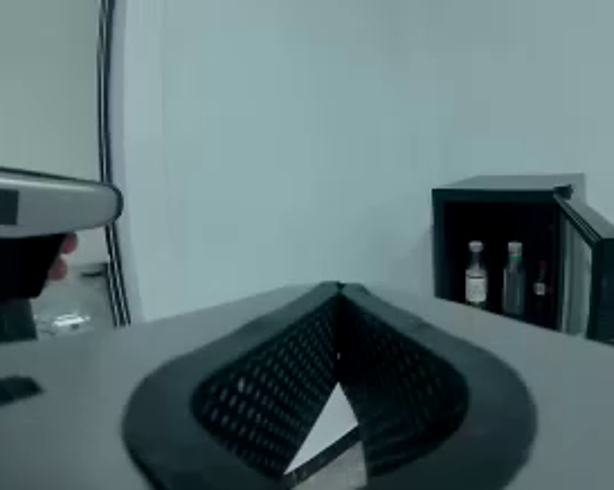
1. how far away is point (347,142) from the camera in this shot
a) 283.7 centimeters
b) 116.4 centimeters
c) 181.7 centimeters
b
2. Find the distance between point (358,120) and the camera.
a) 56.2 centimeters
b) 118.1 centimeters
b
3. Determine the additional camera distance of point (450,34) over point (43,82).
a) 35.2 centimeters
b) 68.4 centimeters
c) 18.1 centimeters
a
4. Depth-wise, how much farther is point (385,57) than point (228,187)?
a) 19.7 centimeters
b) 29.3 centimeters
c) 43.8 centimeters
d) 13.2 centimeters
b
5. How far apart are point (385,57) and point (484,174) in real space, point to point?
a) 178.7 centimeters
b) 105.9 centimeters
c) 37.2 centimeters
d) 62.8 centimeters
d
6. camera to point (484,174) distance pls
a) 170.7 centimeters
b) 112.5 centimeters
b
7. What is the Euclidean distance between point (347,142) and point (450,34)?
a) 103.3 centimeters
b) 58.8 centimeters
b
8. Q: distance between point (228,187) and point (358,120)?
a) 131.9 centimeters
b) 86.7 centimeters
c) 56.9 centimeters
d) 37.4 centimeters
c
